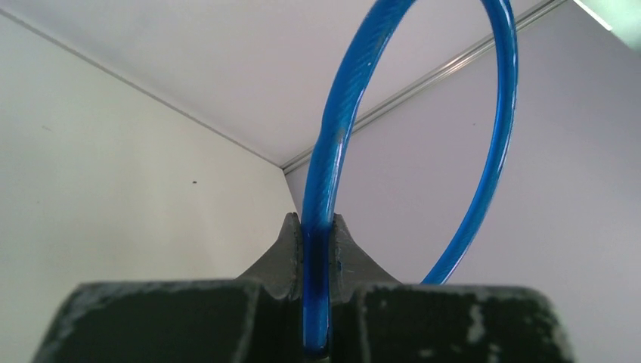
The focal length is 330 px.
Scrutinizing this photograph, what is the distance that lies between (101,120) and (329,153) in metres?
0.537

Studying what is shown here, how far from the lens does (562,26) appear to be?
833mm

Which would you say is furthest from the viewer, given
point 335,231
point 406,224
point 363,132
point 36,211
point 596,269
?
point 363,132

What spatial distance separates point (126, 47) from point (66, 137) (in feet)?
0.736

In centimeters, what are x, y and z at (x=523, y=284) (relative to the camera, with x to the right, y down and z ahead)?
(45.2, 22.9, 72.3)

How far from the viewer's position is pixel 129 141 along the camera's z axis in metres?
0.539

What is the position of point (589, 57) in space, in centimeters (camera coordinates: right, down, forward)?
(65.3, -30.7, 78.6)

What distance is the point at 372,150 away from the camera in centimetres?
98.7

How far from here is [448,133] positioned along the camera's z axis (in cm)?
89.6

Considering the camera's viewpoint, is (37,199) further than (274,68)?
No

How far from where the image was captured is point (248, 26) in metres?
0.623

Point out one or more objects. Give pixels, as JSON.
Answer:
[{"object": "blue cable", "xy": [336, 151]}]

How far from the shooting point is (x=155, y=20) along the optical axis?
554mm

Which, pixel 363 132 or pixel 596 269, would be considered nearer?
pixel 596 269

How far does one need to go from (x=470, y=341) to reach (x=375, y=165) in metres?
0.953

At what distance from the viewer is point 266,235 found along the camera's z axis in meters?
0.762

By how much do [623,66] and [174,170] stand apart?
40.00 inches

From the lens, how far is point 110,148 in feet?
1.628
